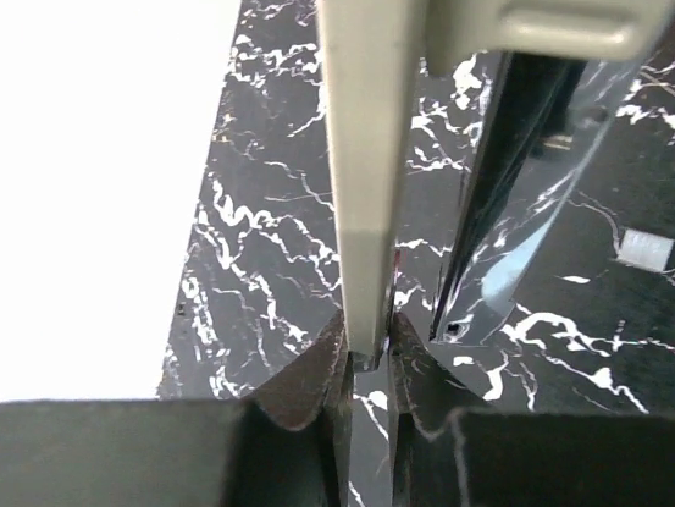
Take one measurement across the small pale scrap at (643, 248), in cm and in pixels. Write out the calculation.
Actual size ~ 1.2 cm
Edge pixels: (639, 267), (648, 234)
Apparent size = sqrt((648 - 639)**2 + (267 - 234)**2) = 34 px
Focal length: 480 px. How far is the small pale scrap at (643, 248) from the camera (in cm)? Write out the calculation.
Depth = focal length * actual size / apparent size = 480 * 1.2 / 34 = 16.9 cm
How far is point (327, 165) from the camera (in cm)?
32.9
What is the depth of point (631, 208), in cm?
17.8
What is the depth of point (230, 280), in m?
0.435
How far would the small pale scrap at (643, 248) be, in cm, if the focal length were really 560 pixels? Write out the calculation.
Depth = focal length * actual size / apparent size = 560 * 1.2 / 34 = 19.8 cm
